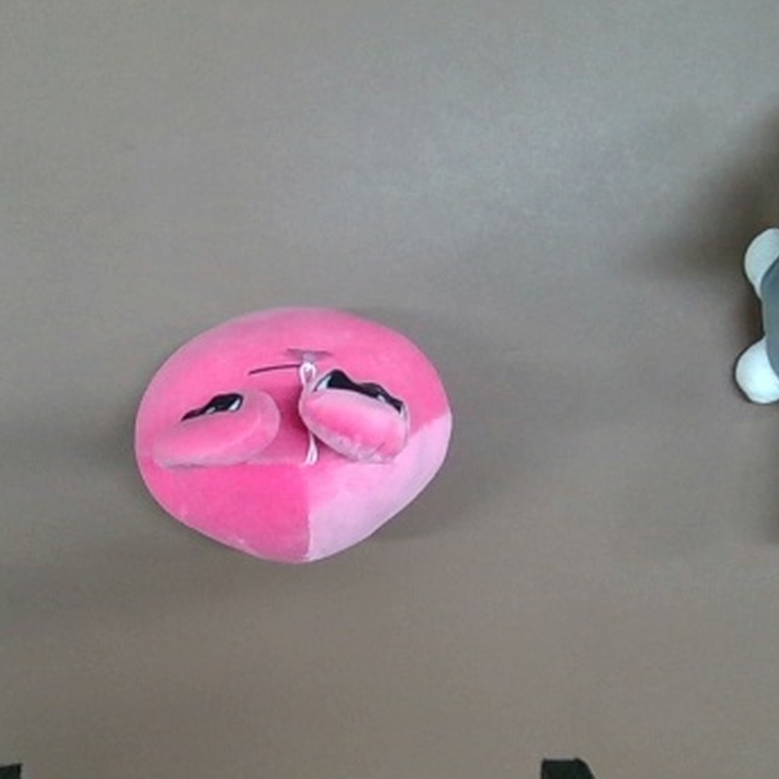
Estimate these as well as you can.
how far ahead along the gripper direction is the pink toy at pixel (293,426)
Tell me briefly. Something like 11.6 in.
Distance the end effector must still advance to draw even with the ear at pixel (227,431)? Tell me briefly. Still 9.7 in.
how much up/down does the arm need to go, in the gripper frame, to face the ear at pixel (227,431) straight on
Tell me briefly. 1.7 in up relative to the gripper axis.
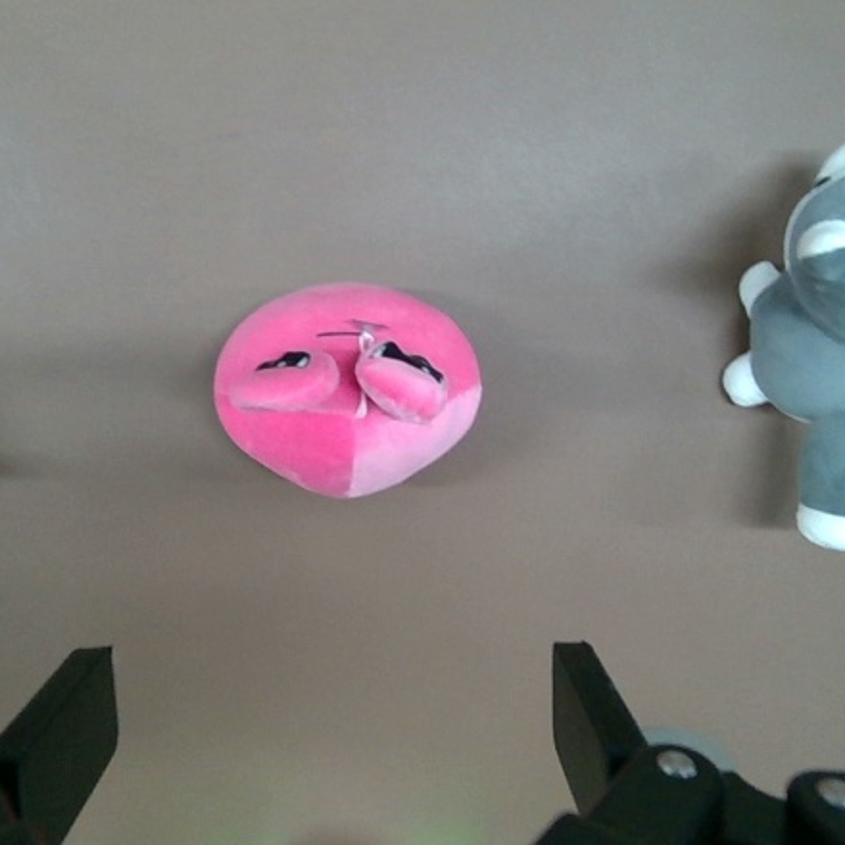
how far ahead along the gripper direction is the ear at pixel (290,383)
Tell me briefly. Something like 9.9 in.
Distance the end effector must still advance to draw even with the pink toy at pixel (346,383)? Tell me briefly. Still 11.6 in.
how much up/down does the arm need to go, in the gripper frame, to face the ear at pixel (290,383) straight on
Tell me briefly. 1.3 in up relative to the gripper axis.
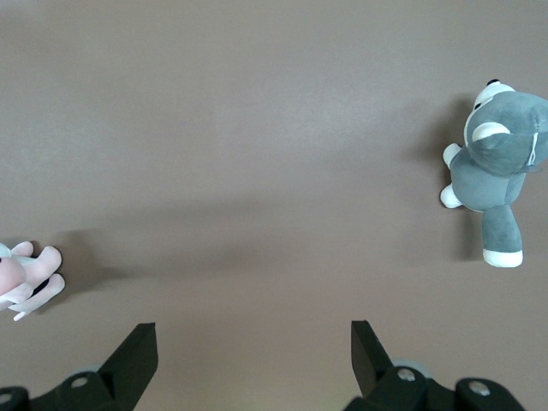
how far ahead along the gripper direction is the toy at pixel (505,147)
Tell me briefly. Something like 11.0 in.
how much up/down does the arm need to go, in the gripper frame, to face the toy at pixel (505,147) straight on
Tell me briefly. 4.2 in up relative to the gripper axis.
